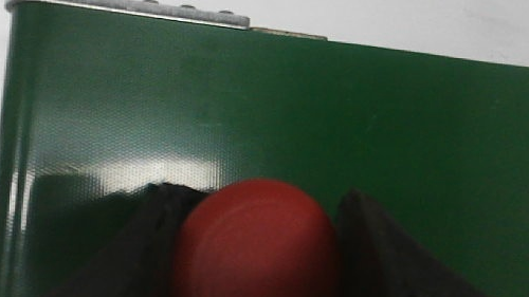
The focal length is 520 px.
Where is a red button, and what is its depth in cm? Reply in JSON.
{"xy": [255, 261], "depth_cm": 11.0}
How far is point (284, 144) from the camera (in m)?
0.19
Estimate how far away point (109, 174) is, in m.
0.17
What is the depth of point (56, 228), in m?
0.16
